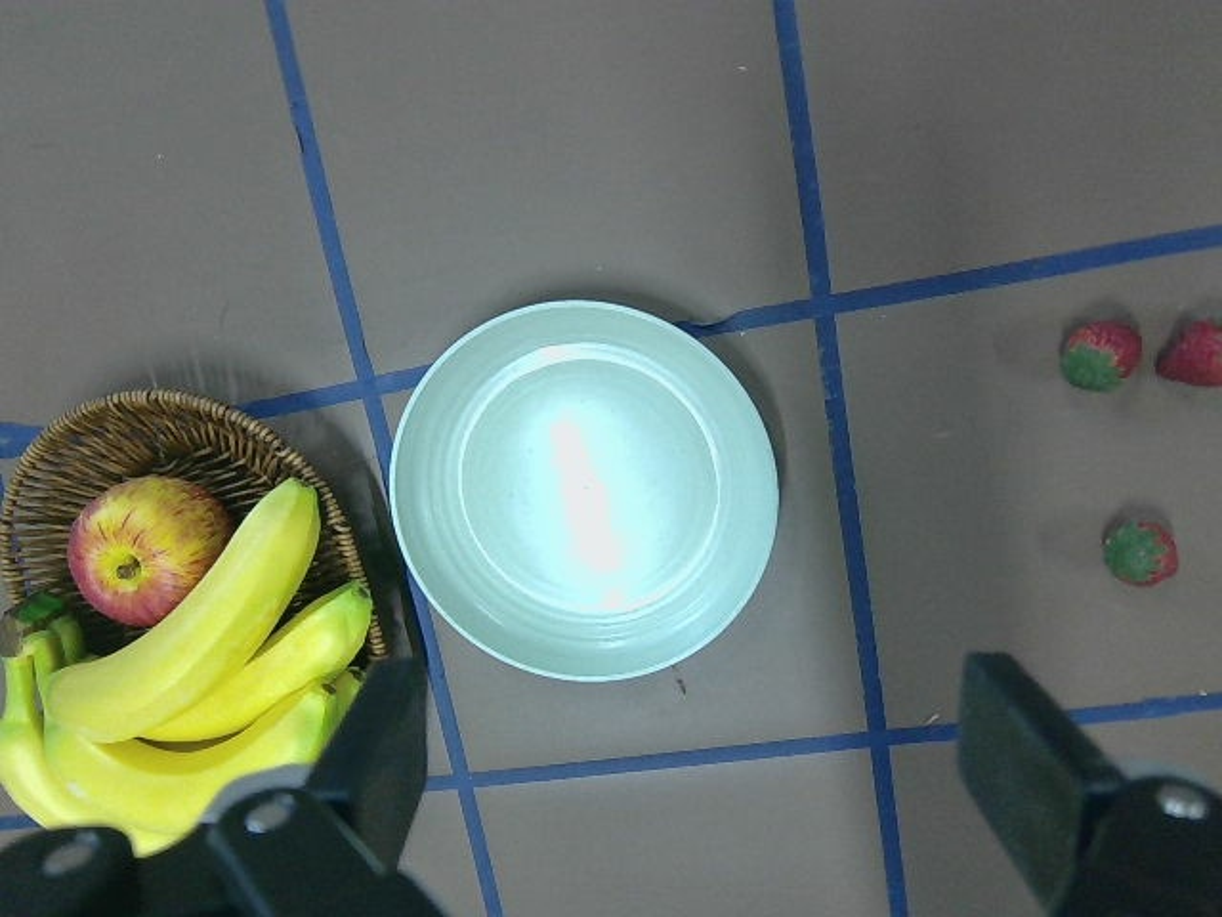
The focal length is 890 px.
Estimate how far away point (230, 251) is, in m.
0.460
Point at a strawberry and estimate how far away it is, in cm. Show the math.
Location: (1100, 354)
Opposite edges: (1100, 321), (1100, 390)
Apparent size = 390 - 321 = 69 px
Real size ≈ 3.2 cm
Distance = focal length * real size / apparent size = 890 * 3.2 / 69 = 41.3 cm
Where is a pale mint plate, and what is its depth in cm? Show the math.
Location: (583, 467)
Opposite edges: (392, 490), (776, 490)
Apparent size = 776 - 392 = 384 px
Real size ≈ 19.4 cm
Distance = focal length * real size / apparent size = 890 * 19.4 / 384 = 45.0 cm
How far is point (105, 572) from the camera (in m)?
0.431
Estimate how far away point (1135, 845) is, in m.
0.091
